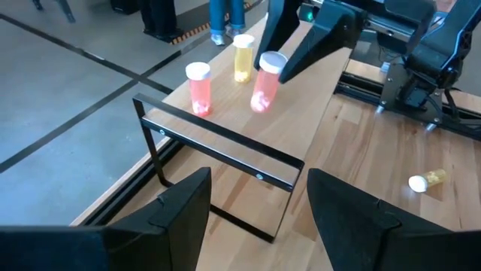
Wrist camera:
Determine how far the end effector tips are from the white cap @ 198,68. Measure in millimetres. ~194 millimetres
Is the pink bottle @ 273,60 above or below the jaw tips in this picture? above
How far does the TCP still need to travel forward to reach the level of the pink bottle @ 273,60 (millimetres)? ~157 millimetres
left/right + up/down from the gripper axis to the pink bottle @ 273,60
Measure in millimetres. 20 millimetres right / 45 millimetres up
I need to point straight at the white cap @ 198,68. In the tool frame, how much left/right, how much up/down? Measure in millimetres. 59 millimetres left / 35 millimetres up
